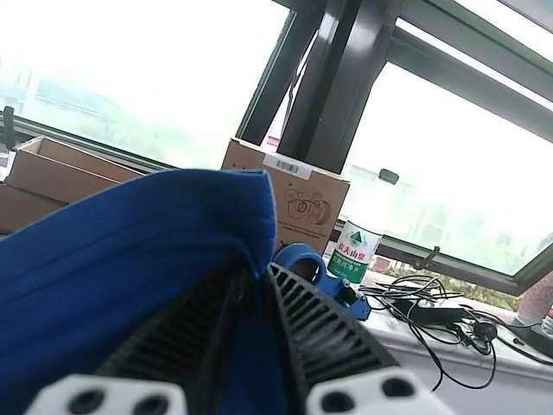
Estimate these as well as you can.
Determine whether the spot at pixel column 464, row 305 is located at a distance greater than 170 centimetres from the camera.
Answer:
no
From the camera's viewpoint, is the spot at pixel column 490, row 102 closer in than the spot at pixel column 185, row 320?
Answer:
no
What is the distance between the camera and the spot at pixel column 342, row 349?
Answer:
approx. 8.9 centimetres
Work out how much farther the spot at pixel column 486, row 209 lies from the camera than the spot at pixel column 343, row 143 does.
Answer:
approx. 21.9 centimetres
From this vantage point, how far off is the spot at pixel column 41, row 143?
Answer:
approx. 55.3 centimetres
